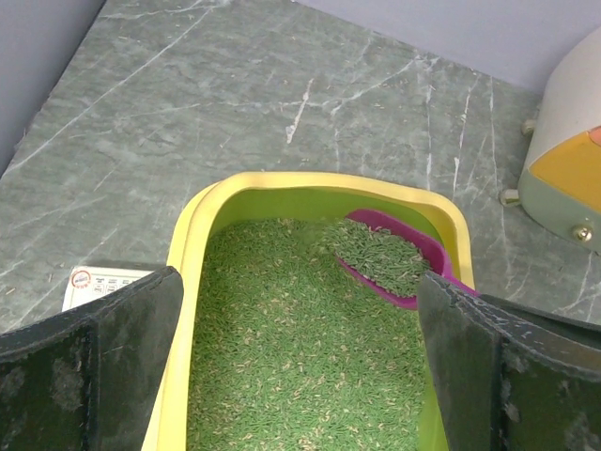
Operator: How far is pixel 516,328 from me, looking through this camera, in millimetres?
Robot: 88 mm
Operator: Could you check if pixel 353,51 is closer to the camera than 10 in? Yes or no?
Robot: no
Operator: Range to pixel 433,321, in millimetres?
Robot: 127 mm
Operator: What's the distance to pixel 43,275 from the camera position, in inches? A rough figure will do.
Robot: 16 in
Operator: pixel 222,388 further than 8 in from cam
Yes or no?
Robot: yes
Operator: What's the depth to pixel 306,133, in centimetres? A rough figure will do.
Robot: 52 cm
